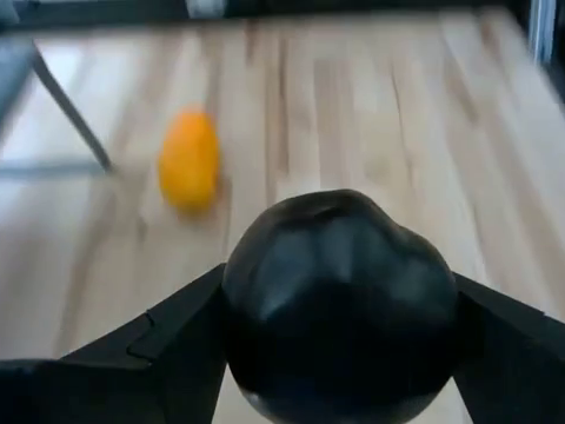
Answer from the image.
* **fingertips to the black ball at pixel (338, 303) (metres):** 0.036
